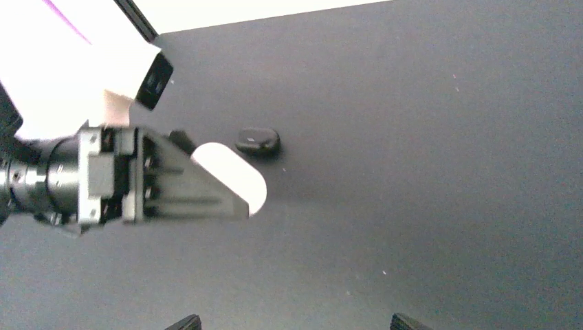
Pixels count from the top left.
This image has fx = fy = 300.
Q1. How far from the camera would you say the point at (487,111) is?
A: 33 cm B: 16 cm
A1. A

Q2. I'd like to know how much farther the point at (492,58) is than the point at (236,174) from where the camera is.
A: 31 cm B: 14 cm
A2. B

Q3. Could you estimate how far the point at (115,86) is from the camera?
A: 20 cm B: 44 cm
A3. A

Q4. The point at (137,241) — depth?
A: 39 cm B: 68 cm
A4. A

